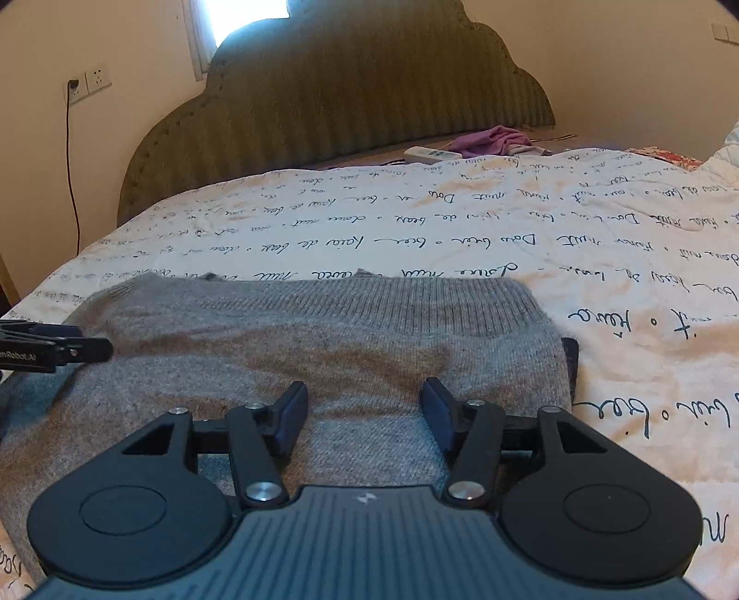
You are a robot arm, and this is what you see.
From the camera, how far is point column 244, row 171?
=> 0.99 meters.
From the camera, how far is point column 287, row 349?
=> 0.16 meters.
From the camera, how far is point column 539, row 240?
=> 0.28 meters.
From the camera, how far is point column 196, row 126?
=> 0.85 meters.
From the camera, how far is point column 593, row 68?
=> 1.20 meters.
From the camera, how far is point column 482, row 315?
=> 0.17 meters.
